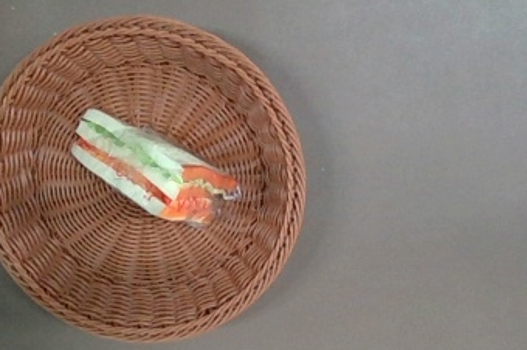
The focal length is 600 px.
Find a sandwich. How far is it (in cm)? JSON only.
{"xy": [151, 166], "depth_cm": 46.7}
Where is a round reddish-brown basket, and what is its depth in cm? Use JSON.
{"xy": [47, 257], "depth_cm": 56.9}
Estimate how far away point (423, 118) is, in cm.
58.1
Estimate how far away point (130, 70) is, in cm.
55.3
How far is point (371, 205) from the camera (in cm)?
59.7
